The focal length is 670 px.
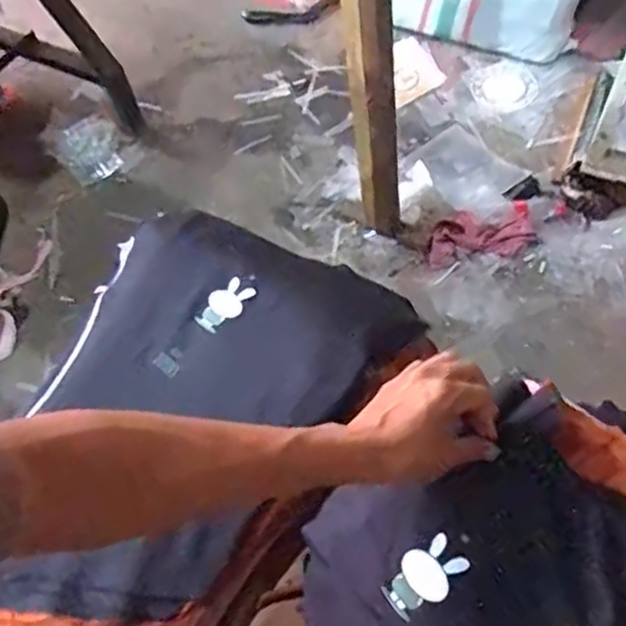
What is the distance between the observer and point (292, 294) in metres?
0.753

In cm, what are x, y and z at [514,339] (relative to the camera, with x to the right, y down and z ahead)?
(49.9, 6.6, 165.0)

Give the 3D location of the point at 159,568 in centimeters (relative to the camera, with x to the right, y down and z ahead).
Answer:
(-14.2, 23.6, 61.8)

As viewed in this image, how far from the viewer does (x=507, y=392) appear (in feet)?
2.237

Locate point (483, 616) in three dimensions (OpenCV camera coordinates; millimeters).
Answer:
(136, 243, 533)

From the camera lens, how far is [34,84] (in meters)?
2.090

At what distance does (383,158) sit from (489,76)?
2.465ft

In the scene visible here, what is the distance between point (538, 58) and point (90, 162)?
142.6cm

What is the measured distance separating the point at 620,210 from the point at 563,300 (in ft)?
1.003

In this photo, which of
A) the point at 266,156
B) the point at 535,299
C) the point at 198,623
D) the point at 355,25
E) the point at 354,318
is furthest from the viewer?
the point at 266,156

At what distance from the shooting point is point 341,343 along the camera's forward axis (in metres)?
0.716

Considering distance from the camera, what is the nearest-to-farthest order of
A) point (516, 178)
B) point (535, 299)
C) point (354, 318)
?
point (354, 318), point (535, 299), point (516, 178)

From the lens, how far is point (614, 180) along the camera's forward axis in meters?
1.750

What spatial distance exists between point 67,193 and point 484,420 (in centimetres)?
176.2

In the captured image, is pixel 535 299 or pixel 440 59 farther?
pixel 440 59

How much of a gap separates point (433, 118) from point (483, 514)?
67.51 inches

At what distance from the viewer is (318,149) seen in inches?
81.78

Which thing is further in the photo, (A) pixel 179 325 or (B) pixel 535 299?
(B) pixel 535 299

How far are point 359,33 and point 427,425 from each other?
0.989 m

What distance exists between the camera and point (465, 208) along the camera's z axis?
5.948ft

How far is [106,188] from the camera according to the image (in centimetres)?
202.7

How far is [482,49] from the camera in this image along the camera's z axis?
2146 mm

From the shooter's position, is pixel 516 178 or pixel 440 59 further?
pixel 440 59
